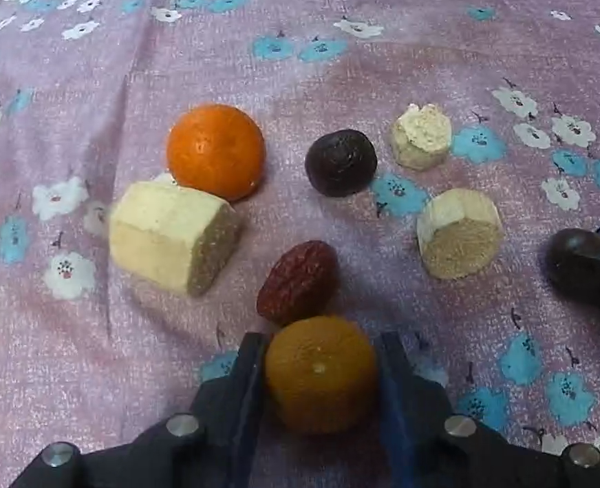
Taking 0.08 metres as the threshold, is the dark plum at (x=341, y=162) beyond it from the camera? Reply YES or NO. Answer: YES
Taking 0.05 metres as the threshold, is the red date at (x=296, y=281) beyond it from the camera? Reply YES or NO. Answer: YES
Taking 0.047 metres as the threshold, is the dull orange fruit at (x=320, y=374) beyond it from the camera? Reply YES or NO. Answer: YES
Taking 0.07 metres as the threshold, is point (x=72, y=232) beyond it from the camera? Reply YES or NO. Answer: YES
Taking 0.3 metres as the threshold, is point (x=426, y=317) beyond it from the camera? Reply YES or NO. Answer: NO
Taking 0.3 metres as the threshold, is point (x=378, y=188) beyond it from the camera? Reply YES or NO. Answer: NO
